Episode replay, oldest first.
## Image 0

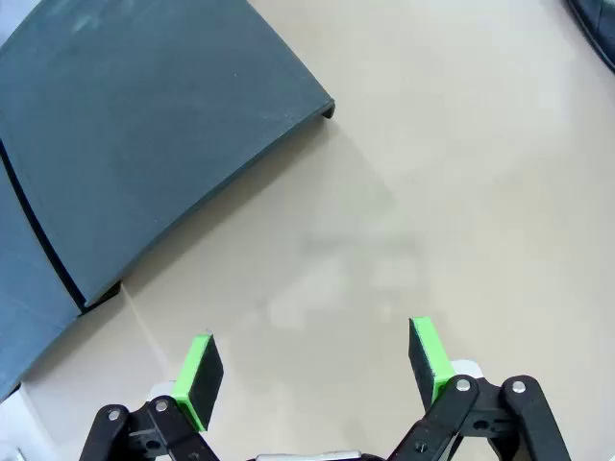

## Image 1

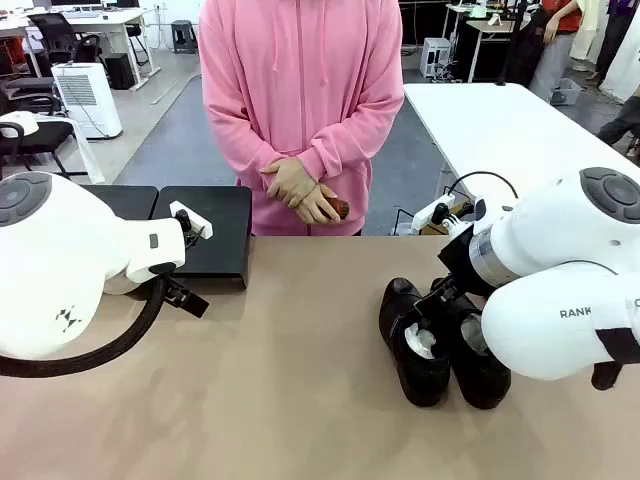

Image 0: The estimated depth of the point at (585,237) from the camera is 0.21m.
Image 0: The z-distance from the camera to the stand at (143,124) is 0.20m.
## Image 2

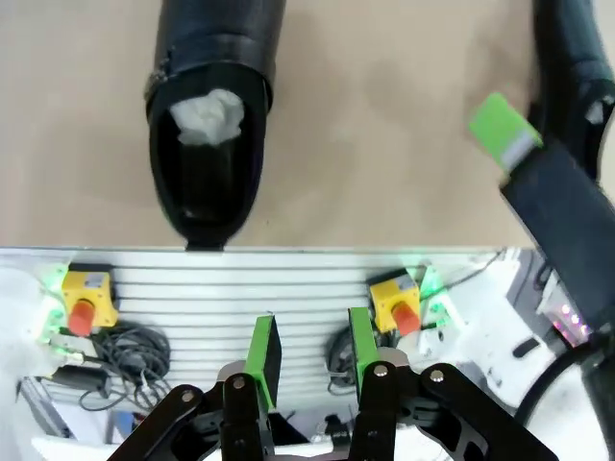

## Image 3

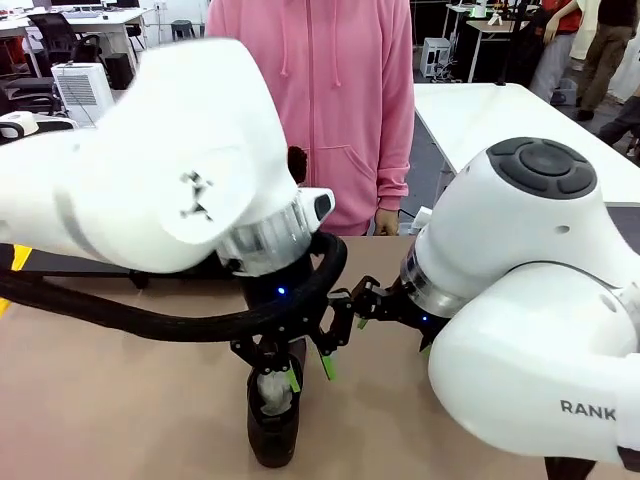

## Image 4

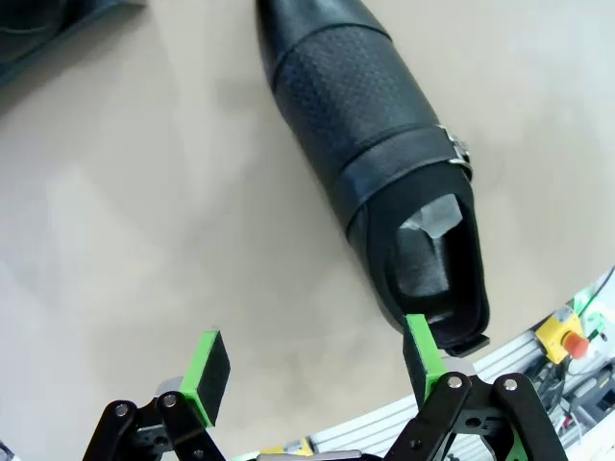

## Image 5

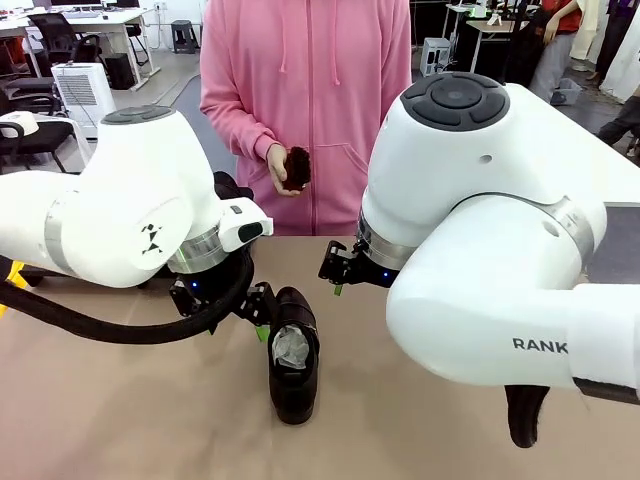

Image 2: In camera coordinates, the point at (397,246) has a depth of 0.38m.
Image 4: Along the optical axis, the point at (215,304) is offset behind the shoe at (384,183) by 0.10m.
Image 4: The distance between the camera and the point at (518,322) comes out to 0.31m.
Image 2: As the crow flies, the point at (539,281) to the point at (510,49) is 2.31m.
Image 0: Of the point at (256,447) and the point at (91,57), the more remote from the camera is the point at (256,447).
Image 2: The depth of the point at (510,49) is 0.28m.
